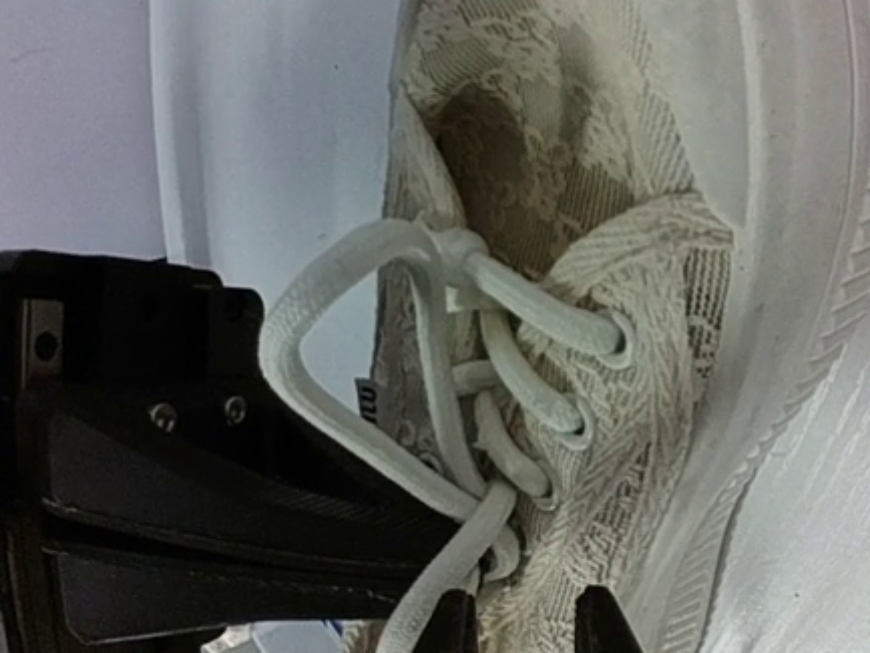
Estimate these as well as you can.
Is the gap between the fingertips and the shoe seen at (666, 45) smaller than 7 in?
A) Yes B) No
A)

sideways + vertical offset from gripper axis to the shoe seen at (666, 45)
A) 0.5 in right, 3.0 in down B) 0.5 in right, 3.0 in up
B)

